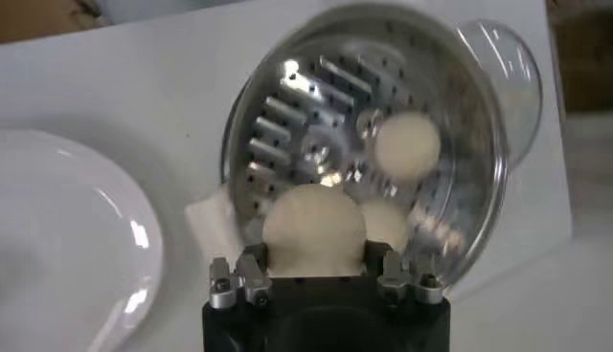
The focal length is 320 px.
lens-to-surface at (567, 199) distance: 28 in
the surface at (77, 209) depth estimate: 16 in
the surface at (80, 165) depth from viewpoint: 16 in
depth to the surface at (291, 27): 19 in
